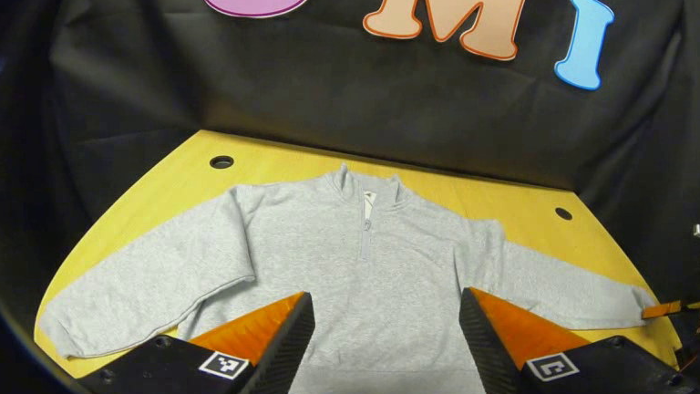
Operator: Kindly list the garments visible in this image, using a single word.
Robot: Sweatshirt
Operator: Depth to the point at 617,142, please.
Robot: 57.3 cm.
Operator: The sweatshirt at 364,294 and the point at 156,123: which is further from the camera?
Robot: The point at 156,123.
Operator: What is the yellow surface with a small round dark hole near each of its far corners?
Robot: It appears to be a tabletop.
Operator: Assess if the point at 580,64 is at a larger distance from the camera than the point at 197,121.
Robot: No.
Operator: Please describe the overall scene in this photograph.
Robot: A light grey pullover with a zip at the collar lies spread out on a yellow table, with black fabric hanging behind it. Large colourful letters are attached to the fabric, and black and orange gripper fingers bearing square black-and-white markers extend in from the bottom edge. Another orange-tipped device reaches in from the right, near the end of one sleeve.
